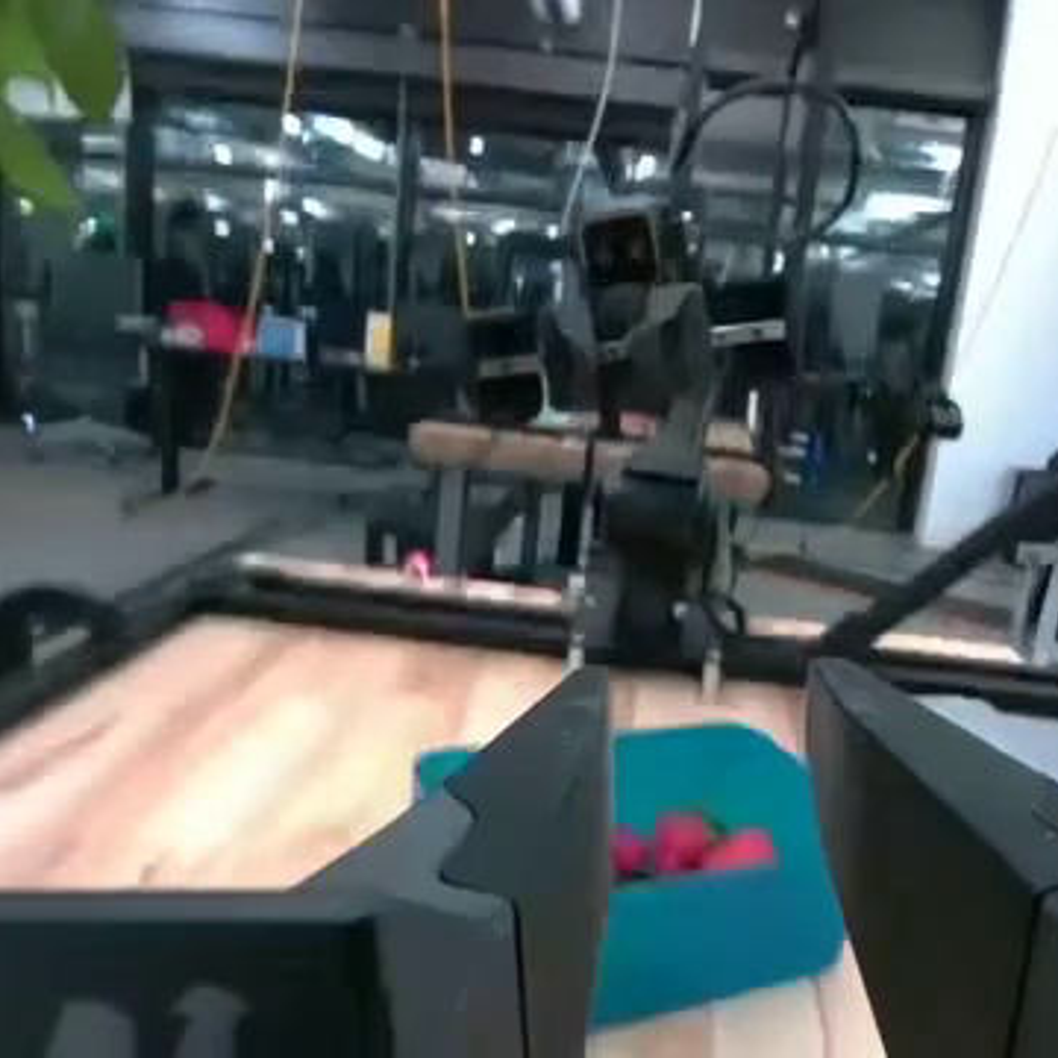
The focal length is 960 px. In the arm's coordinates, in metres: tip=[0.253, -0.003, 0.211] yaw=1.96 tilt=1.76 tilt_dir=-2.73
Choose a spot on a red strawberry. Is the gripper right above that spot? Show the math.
Red strawberry: pixel (683, 833)
Going straight down, the gripper lands: below the picture
Offset right in the picture ≈ 0.044 m
Offset up in the picture ≈ 0.336 m
Picture right, in the arm's axes = (cos(yaw), sin(yaw)) = (cos(1.96), sin(1.96)) = (-0.379, 0.925)
Picture up, in the arm's axes = (-sin(yaw), cos(yaw)) = (-0.925, -0.379)
Move = offset right × picture right + offset up × picture up = 0.044 × (-0.379, 0.925) + 0.336 × (-0.925, -0.379) = (-0.327, -0.087) m
Target = tip + move = (0.253, -0.003) + (-0.327, -0.087) = (-0.074, -0.090) m
Distance to move = √((-0.327)² + (-0.087)²) = 0.338 m
Lined up (within 0.02 m)? 0.338 ≥ 0.02, so no
